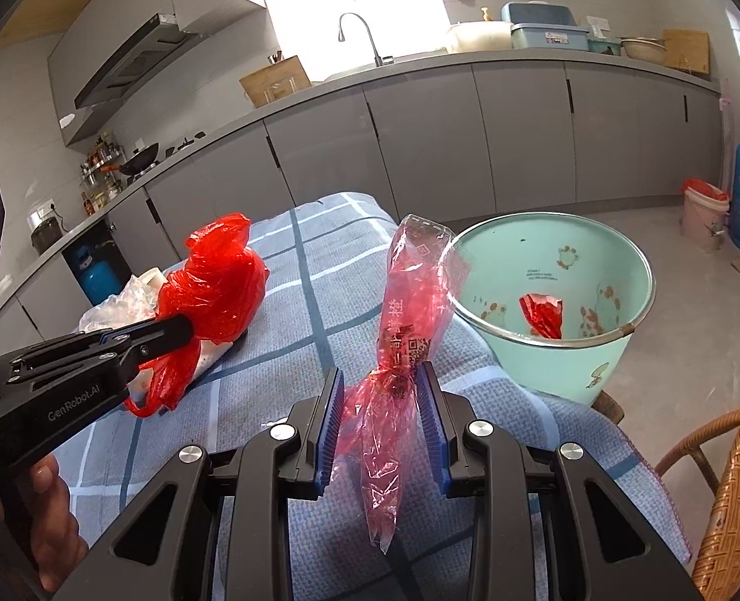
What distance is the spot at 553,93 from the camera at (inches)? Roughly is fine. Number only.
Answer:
33
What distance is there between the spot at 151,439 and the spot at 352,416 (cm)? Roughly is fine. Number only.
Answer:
22
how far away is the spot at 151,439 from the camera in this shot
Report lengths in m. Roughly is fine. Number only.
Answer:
0.20
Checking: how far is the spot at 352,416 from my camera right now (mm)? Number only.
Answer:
120
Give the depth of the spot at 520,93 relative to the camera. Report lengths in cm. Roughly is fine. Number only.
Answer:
88
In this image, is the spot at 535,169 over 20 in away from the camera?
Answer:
yes
